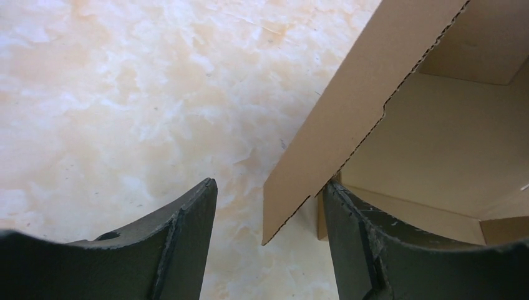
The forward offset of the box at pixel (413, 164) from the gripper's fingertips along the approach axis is 66 millimetres.
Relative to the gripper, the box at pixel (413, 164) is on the right.
